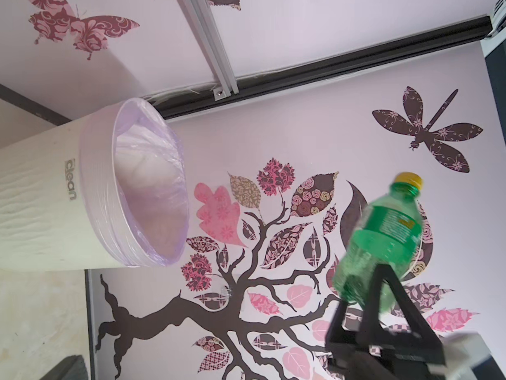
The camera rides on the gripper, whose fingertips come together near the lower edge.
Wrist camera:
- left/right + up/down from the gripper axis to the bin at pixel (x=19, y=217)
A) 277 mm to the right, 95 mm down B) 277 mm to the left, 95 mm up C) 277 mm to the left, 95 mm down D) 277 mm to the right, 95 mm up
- C) 277 mm to the left, 95 mm down
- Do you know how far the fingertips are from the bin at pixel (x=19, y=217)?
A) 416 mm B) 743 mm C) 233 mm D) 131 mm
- A) 416 mm
